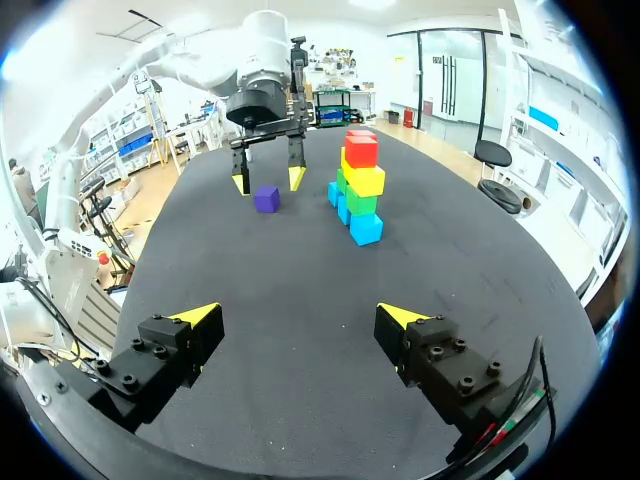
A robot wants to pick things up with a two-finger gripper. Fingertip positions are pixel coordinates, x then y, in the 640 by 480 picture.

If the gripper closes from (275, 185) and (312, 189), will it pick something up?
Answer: No

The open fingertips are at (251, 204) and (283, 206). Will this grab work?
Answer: Yes

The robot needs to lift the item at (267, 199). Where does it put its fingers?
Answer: [[249, 213], [287, 196]]

